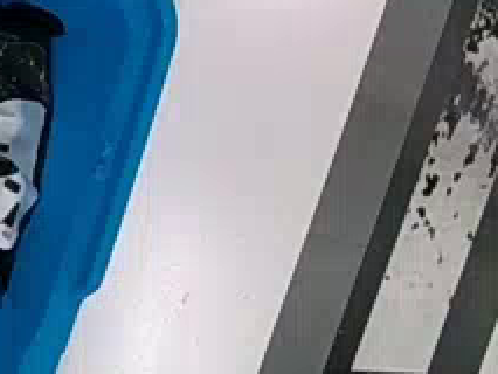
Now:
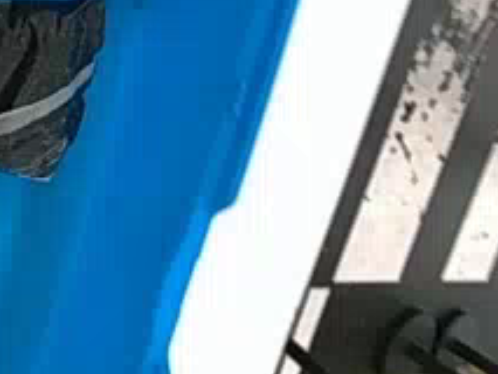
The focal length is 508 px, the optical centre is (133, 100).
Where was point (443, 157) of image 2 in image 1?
[472, 236]
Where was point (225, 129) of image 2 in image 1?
[91, 194]
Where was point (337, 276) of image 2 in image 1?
[356, 364]
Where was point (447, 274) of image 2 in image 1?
[483, 369]
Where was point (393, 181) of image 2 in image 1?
[417, 260]
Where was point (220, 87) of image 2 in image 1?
[91, 146]
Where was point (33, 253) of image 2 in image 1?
out of view
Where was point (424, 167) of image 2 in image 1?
[451, 246]
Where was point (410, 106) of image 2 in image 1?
[432, 179]
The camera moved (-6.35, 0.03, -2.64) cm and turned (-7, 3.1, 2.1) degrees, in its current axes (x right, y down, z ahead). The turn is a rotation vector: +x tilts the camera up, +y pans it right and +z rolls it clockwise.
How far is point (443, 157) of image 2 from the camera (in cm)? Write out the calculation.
Same point in image 1: (472, 236)
Lens distortion: small
Without the rotation = (472, 236) rotated by (7, -3.1, -2.1) degrees = (430, 157)
Disparity in x = 430 - 443 = -13 px
Pixels from centre = 430 - 133 = 297 px
Depth = (focal length * move right - pixels from centre * move ahead) / disparity = (508 * (-6.35) - 297 * (-2.64)) / (-13) = (-3225.8 - (-784.08)) / (-13) = -2441.72 / (-13) = 187.8 cm
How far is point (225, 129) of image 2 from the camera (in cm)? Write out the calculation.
Same point in image 1: (91, 194)
Lens distortion: small
Without the rotation = (91, 194) rotated by (7, -3.1, -2.1) degrees = (66, 133)
Disparity in x = 66 - 225 = -159 px
Pixels from centre = 66 - 133 = -67 px
Depth = (focal length * move right - pixels from centre * move ahead) / disparity = (508 * (-6.35) - (-67) * (-2.64)) / (-159) = (-3225.8 - 176.88) / (-159) = -3402.68 / (-159) = 21.4 cm
